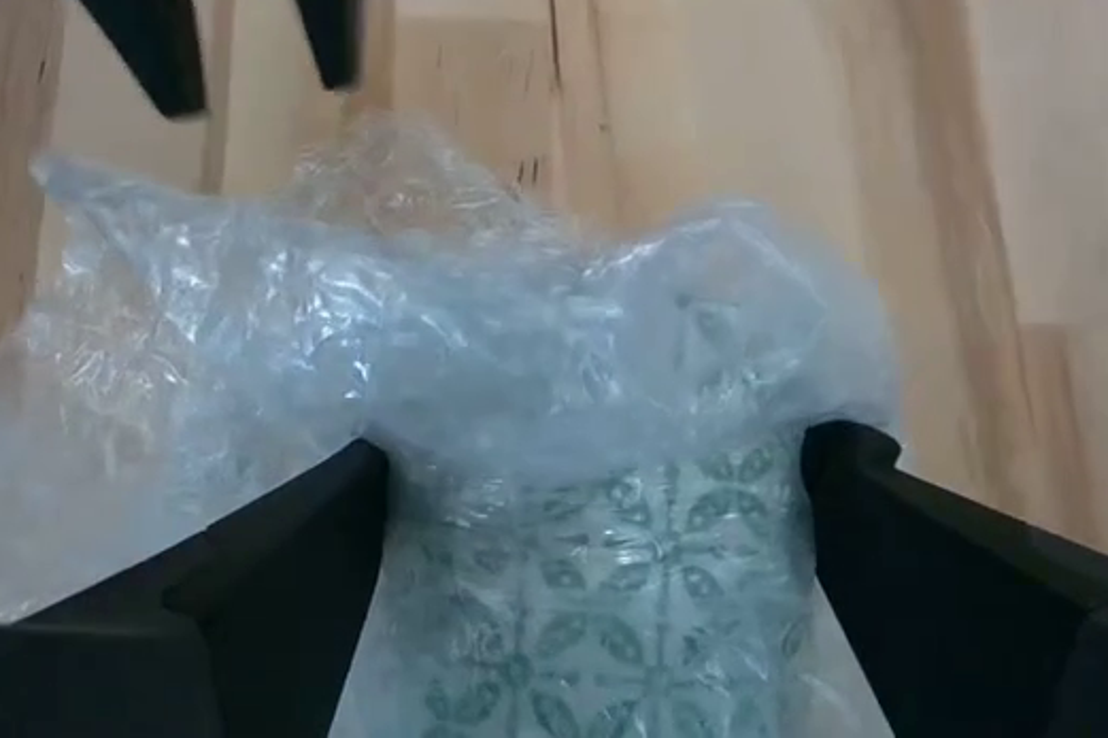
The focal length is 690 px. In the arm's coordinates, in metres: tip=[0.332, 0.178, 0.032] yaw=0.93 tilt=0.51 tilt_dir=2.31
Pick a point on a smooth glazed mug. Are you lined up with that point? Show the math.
Smooth glazed mug: at (590, 590)
Where the gripper would land: (604, 475)
Error right in the picture ~ -0.003 m
Error up in the picture ~ -0.018 m
Picture right, in the arm's axes = (cos(yaw), sin(yaw)) = (cos(0.93), sin(0.93)) = (0.598, 0.802)
Picture up, in the arm's axes = (-sin(yaw), cos(yaw)) = (-0.802, 0.598)
Move = error right * picture right + error up * picture up = -0.003 * (0.598, 0.802) + (-0.018) * (-0.802, 0.598) = (0.013, -0.013) m
Target = tip + move = (0.332, 0.178) + (0.013, -0.013) = (0.345, 0.165) m
Length of the move = sqrt(0.013**2 + (-0.013)**2) = 0.018 m
Lined up (within 0.02 m)? 0.018 < 0.02, so yes
